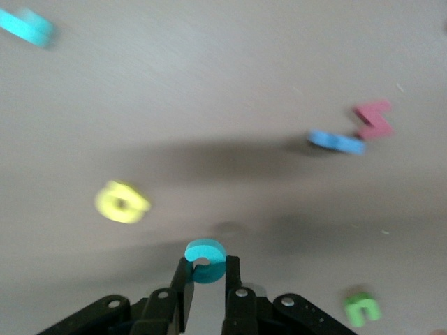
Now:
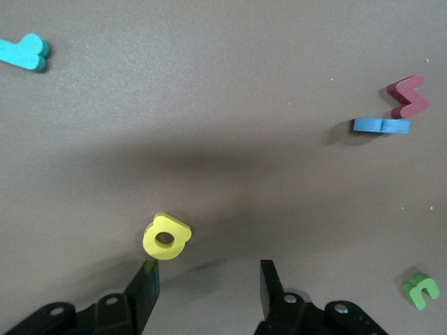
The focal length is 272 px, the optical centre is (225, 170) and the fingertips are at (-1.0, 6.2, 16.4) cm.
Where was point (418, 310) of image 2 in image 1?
[354, 327]
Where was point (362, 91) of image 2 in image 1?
[328, 108]
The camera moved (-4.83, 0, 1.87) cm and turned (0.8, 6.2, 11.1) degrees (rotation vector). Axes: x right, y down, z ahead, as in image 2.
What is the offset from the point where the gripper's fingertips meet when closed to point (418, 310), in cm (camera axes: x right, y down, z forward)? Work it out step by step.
Match in image 1: (354, 327)
Lens distortion: small
Without the rotation = (354, 327) rotated by (-0.8, -6.2, -11.1) degrees = (347, 300)
Disparity in x = 347 - 418 = -71 px
Pixels from centre = 347 - 225 = 122 px
Depth = (focal length * move right - pixels from centre * move ahead) / disparity = (272 * (-4.83) - 122 * 1.87) / (-71) = (-1313.76 - 228.14) / (-71) = -1541.9 / (-71) = 21.7 cm
Right of the camera: about 15.5 cm
Down from the camera: about 11.3 cm
Offset = (right, down, depth) - fingertips = (15.5, 11.3, 21.7) - (-1.0, 6.2, 16.4) = (16.5, 5.1, 5.3) cm
If I closed now, would that point be between the fingertips? no
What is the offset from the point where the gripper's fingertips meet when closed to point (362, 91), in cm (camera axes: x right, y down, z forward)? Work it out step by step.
Match in image 1: (328, 108)
Lens distortion: small
Without the rotation = (328, 108) rotated by (-0.8, -6.2, -11.1) degrees = (283, 99)
Disparity in x = 283 - 362 = -79 px
Pixels from centre = 283 - 225 = 58 px
Depth = (focal length * move right - pixels from centre * move ahead) / disparity = (272 * (-4.83) - 58 * 1.87) / (-79) = (-1313.76 - 108.46) / (-79) = -1422.22 / (-79) = 18.0 cm
Right of the camera: about 9.2 cm
Down from the camera: about -5.3 cm
Offset = (right, down, depth) - fingertips = (9.2, -5.3, 18.0) - (-1.0, 6.2, 16.4) = (10.2, -11.5, 1.6) cm
If I closed now, would that point be between the fingertips? no
